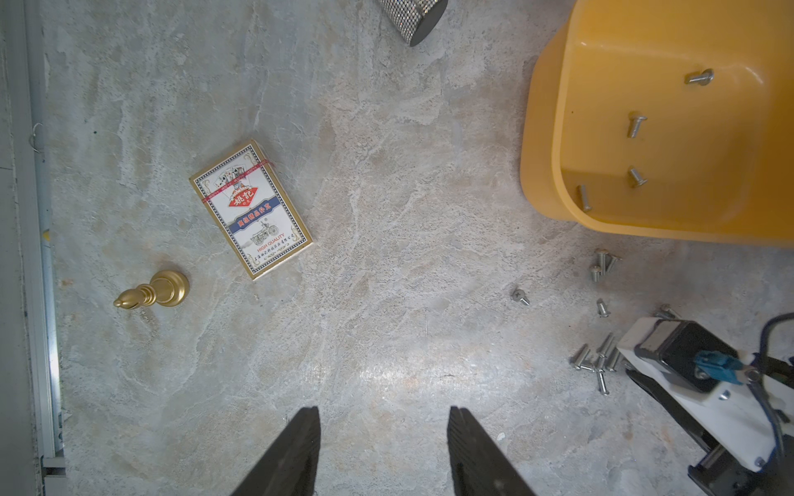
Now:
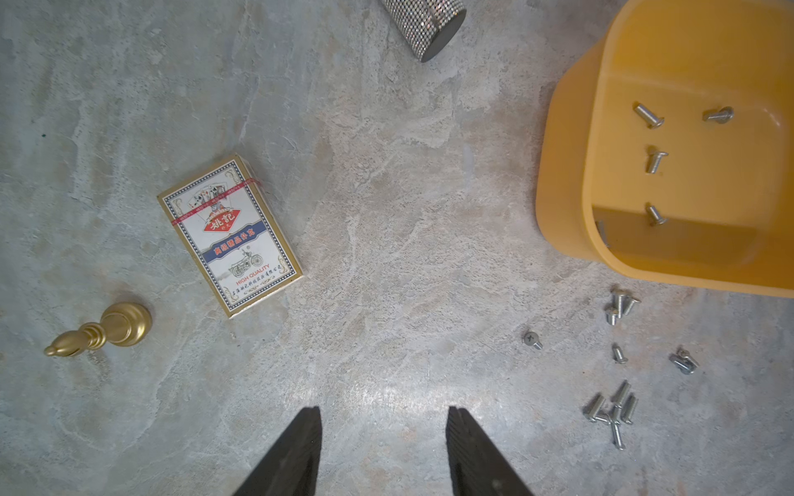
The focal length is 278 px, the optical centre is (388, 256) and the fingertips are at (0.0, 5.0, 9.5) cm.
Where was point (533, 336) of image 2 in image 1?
[521, 293]
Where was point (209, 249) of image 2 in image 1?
[233, 222]
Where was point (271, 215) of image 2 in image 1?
[284, 191]
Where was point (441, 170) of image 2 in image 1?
[432, 145]
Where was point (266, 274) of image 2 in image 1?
[282, 242]
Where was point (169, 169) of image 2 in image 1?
[196, 156]
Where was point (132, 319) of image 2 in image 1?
[174, 283]
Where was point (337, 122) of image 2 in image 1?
[337, 106]
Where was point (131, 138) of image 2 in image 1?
[164, 130]
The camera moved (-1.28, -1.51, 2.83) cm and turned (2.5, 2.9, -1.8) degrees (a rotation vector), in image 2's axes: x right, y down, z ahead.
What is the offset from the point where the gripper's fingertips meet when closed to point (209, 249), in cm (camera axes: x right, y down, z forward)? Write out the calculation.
Match in image 1: (233, 222)
Lens distortion: small, but non-square pixels can throw off triangulation
Estimated depth ≈ 18.2 cm
Right of the camera = (x - centre x) × depth / focal length = (209 - 388) × 18.2 / 278 = -11.7 cm
Down from the camera = (y - centre y) × depth / focal length = (249 - 256) × 18.2 / 278 = -0.5 cm
Offset = (right, down, depth) - fingertips = (-11.7, -0.5, 18.2) - (0.0, 5.0, 9.5) = (-11.7, -5.5, 8.7) cm
Between the fingers? no
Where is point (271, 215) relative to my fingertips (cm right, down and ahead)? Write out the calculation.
Match in image 1: (284, 191)
Lens distortion: small, but non-square pixels can throw off triangulation
Estimated depth ≈ 18.5 cm
Right of the camera = (x - centre x) × depth / focal length = (271 - 388) × 18.5 / 278 = -7.8 cm
Down from the camera = (y - centre y) × depth / focal length = (215 - 256) × 18.5 / 278 = -2.7 cm
Offset = (right, down, depth) - fingertips = (-7.8, -2.7, 18.5) - (0.0, 5.0, 9.5) = (-7.8, -7.7, 9.0) cm
Between the fingers? no
